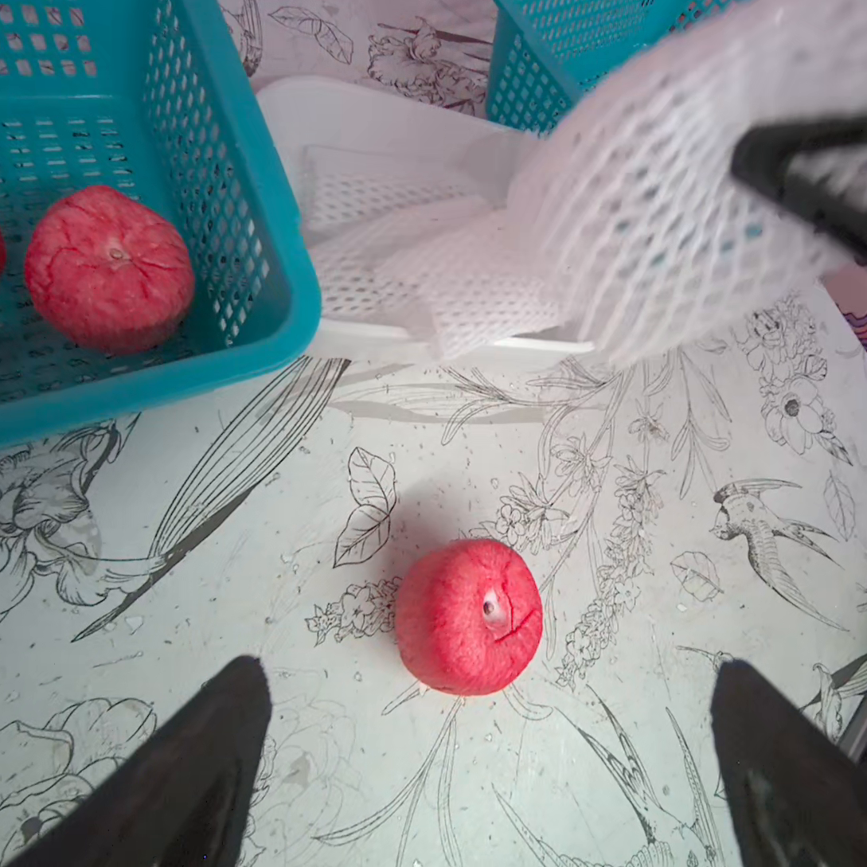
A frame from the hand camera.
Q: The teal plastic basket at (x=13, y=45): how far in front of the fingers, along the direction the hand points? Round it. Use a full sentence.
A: The approach depth from the fingertips to the teal plastic basket at (x=13, y=45) is about 28 cm.
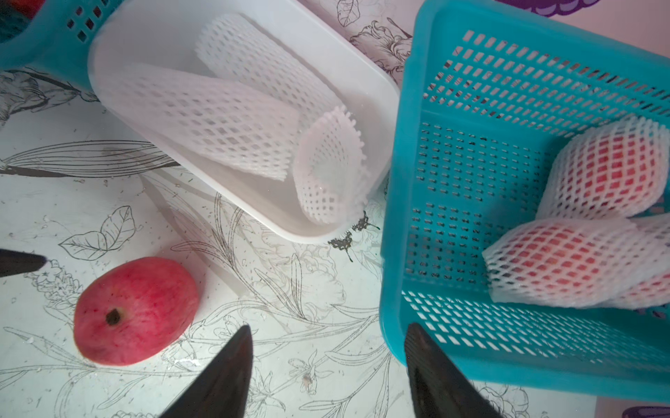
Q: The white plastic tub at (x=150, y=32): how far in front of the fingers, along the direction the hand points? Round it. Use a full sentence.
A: The approach depth from the fingertips to the white plastic tub at (x=150, y=32) is about 18 cm.
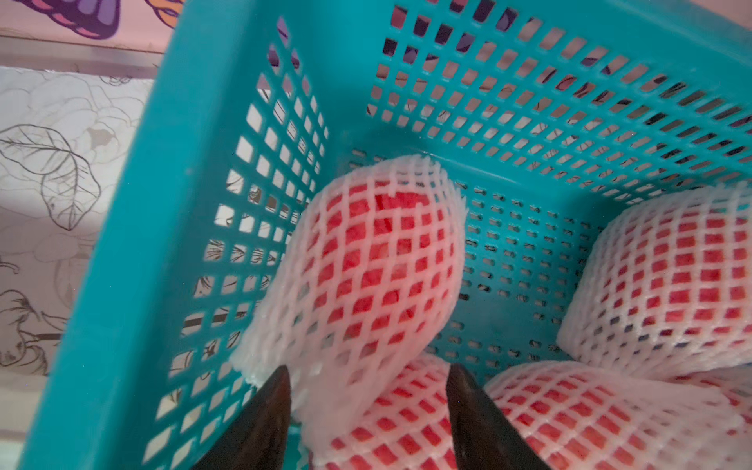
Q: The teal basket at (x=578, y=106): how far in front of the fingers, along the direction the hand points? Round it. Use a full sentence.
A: The approach depth from the fingertips to the teal basket at (x=578, y=106) is about 8 cm.
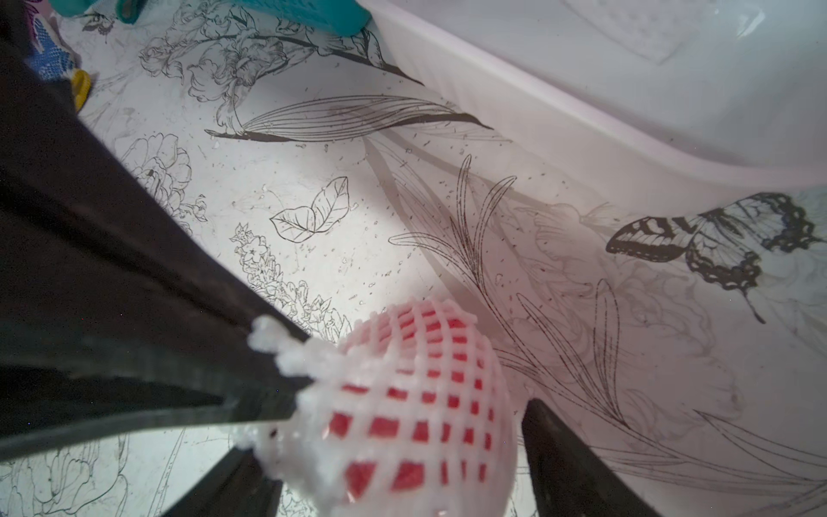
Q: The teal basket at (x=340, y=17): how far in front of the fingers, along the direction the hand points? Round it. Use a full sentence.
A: The approach depth from the fingertips to the teal basket at (x=340, y=17) is about 19 cm.
